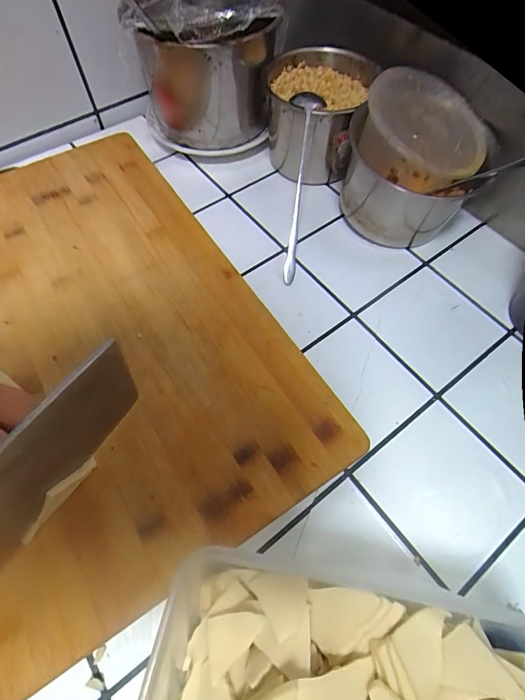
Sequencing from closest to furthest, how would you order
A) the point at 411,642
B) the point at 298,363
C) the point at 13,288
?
the point at 411,642
the point at 298,363
the point at 13,288

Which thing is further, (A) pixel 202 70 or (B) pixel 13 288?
(A) pixel 202 70

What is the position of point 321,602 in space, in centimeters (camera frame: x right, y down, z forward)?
(3.2, 13.6, 20.1)

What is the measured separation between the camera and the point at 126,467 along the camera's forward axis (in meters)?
0.262

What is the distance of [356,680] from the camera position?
18.3cm

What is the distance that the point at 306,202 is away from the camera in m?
0.435

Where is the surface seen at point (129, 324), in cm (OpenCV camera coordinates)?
(-11.2, -2.1, 31.4)

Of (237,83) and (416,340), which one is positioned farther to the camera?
(237,83)

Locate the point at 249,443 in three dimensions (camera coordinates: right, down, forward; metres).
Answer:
(-0.009, 0.067, 0.268)

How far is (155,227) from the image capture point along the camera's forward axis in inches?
14.25

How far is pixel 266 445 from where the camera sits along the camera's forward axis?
268mm

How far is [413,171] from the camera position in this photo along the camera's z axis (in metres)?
0.319

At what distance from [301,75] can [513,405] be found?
39.3 cm

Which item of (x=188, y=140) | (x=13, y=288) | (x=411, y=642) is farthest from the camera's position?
(x=188, y=140)

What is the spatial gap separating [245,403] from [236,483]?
0.187 feet

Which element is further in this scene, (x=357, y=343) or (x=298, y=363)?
(x=357, y=343)

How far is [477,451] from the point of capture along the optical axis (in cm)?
29.2

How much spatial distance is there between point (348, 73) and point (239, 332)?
325mm

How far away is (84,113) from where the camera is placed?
1.471ft

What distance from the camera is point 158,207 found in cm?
37.6

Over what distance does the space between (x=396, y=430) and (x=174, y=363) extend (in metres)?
0.183

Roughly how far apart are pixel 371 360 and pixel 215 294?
0.483ft

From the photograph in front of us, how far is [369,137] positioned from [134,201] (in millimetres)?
233
